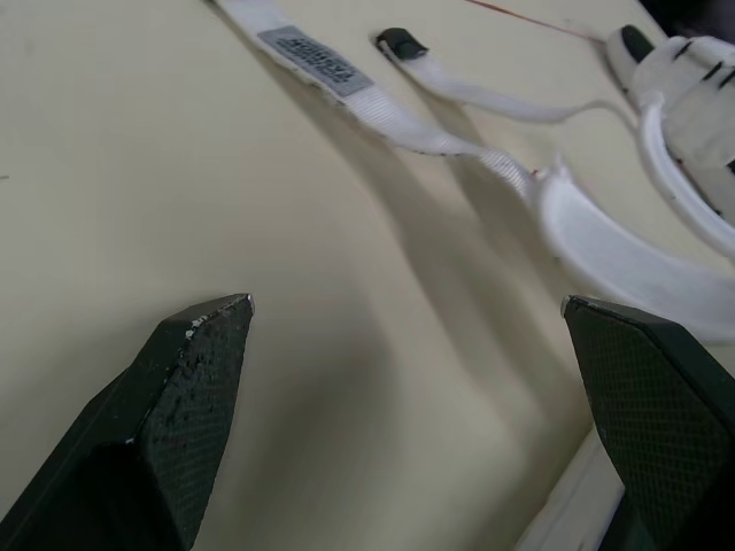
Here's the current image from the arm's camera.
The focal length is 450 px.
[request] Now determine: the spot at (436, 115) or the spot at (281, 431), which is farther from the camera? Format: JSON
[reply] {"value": "spot at (436, 115)"}
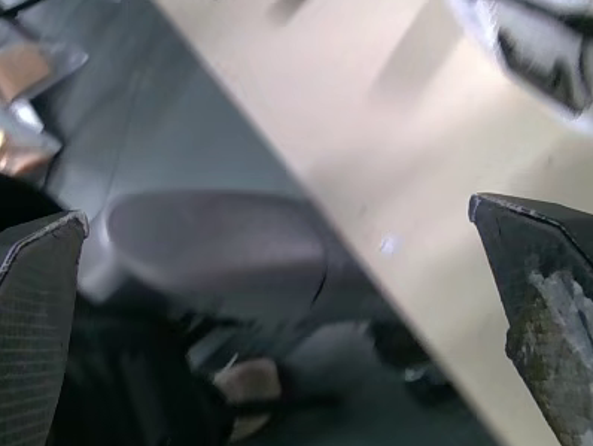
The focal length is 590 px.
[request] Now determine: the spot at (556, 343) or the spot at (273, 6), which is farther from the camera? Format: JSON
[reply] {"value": "spot at (273, 6)"}
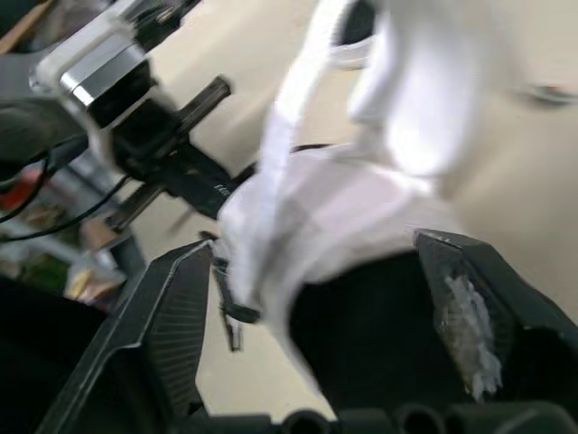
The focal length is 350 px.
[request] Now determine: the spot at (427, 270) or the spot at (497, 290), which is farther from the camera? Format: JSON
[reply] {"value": "spot at (427, 270)"}
